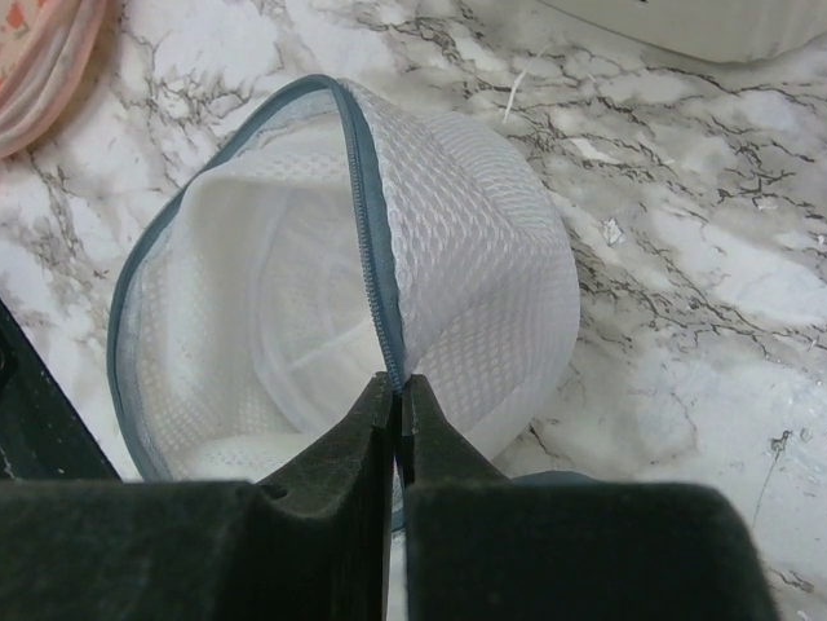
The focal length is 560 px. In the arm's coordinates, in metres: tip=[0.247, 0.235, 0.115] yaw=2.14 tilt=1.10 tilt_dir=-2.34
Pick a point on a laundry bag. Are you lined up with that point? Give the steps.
Laundry bag: pixel (377, 258)
Going straight down, the gripper lands at: (505, 392)
Gap right in the picture ≈ 0.004 m
Gap up in the picture ≈ 0.028 m
Picture right, in the arm's axes = (cos(yaw), sin(yaw)) = (cos(2.14), sin(2.14)) = (-0.539, 0.842)
Picture up, in the arm's axes = (-sin(yaw), cos(yaw)) = (-0.842, -0.539)
Move = gap right × picture right + gap up × picture up = 0.004 × (-0.539, 0.842) + 0.028 × (-0.842, -0.539) = (-0.026, -0.012) m
Target = tip + move = (0.247, 0.235) + (-0.026, -0.012) = (0.221, 0.223) m
Length of the move = √((-0.026)² + (-0.012)²) = 0.029 m
Lined up (within 0.02 m)? 0.029 ≥ 0.02, so no
